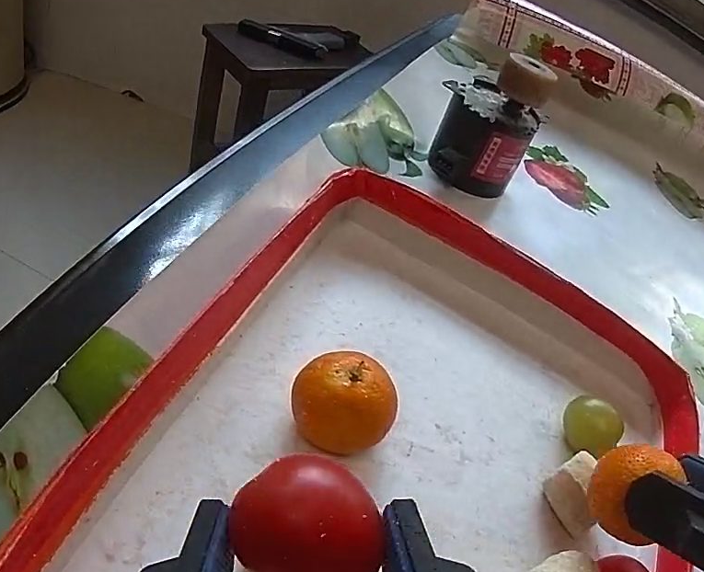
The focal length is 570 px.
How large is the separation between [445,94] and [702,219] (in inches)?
11.48

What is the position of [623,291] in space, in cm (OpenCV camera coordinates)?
(17.6, -0.1, 33.8)

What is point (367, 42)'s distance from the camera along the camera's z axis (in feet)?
4.606

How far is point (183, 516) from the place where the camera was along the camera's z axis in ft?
0.521

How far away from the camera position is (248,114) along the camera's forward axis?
44.08 inches

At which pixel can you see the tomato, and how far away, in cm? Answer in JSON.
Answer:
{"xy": [306, 528], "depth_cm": 10.3}

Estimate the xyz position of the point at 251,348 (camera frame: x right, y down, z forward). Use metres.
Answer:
(-0.038, 0.024, 0.213)

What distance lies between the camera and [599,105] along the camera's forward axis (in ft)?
1.823

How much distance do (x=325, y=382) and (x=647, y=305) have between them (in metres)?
0.258

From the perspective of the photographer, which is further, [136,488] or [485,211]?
[485,211]

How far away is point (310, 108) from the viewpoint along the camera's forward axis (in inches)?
14.25

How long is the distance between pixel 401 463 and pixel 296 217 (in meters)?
0.105

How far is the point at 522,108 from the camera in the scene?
340mm

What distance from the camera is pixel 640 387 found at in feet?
0.865

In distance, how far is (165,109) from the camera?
5.721 feet

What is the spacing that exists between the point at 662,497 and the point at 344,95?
13.00 inches

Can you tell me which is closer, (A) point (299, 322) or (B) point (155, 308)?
(B) point (155, 308)

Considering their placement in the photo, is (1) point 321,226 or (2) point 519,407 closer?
(2) point 519,407
